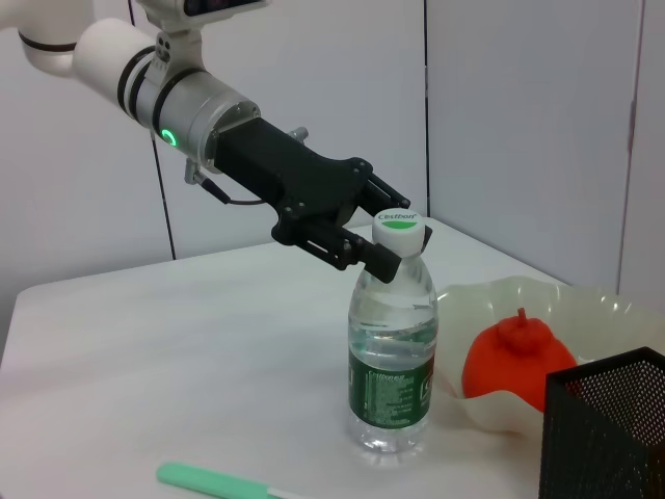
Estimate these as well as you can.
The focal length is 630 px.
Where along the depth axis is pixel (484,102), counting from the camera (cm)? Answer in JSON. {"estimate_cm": 80.6}
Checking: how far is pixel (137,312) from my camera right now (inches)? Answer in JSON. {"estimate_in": 28.3}
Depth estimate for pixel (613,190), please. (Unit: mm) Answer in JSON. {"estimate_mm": 631}
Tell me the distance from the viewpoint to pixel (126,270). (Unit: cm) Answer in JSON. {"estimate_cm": 84.9}
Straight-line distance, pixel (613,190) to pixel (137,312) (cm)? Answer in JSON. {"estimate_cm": 52.5}
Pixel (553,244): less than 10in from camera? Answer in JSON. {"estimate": false}
